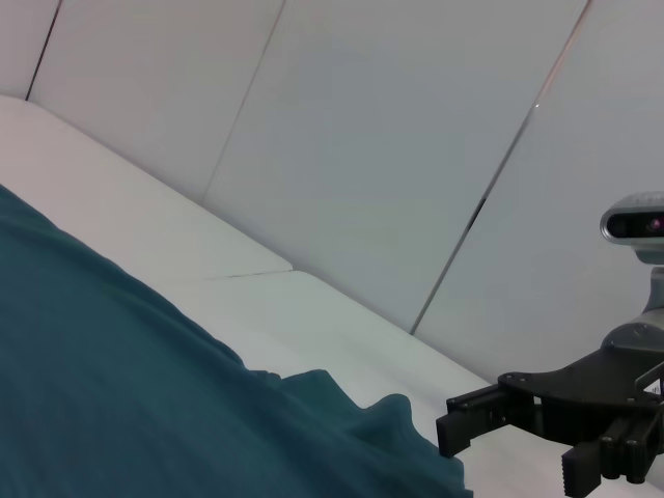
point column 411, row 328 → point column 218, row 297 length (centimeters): 31.6
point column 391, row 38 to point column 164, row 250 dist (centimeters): 42.2
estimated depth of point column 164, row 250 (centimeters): 72.7
